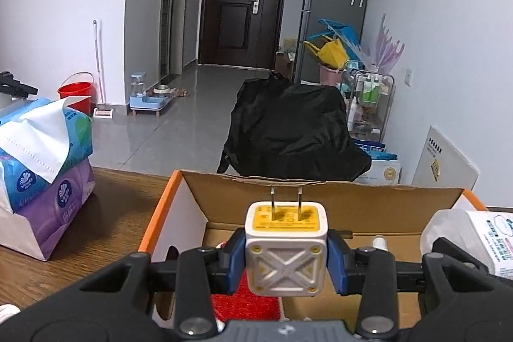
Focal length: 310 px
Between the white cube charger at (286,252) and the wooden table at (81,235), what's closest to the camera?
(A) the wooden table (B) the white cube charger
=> B
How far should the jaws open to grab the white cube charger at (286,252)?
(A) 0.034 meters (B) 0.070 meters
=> A
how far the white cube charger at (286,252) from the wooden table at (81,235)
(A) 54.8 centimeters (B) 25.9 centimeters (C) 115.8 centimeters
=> B
